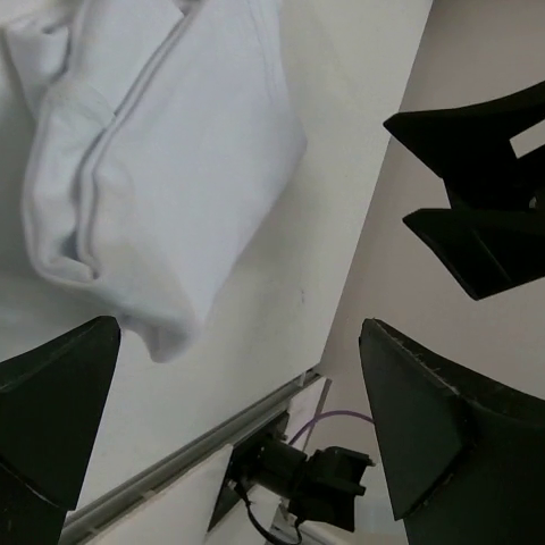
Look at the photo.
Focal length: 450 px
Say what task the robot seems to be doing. The robot seems to be folding or handling a piece of white fabric.
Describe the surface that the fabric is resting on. The fabric is resting on a plain, flat, white tabletop.
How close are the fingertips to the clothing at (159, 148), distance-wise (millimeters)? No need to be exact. 103
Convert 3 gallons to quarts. 12 quarts
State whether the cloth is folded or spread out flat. The cloth is folded over in layers.
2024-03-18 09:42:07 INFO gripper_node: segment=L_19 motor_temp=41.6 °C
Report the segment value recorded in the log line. The segment value recorded in the log line is L_19.
